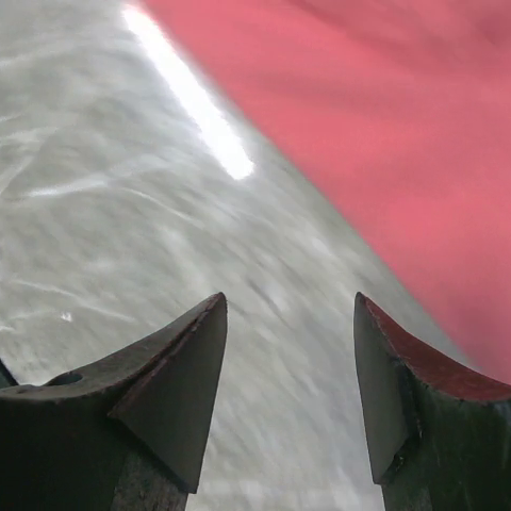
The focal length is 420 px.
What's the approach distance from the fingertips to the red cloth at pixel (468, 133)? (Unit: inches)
3.4 in

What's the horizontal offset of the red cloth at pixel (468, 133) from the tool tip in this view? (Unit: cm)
Right by 8.2 cm

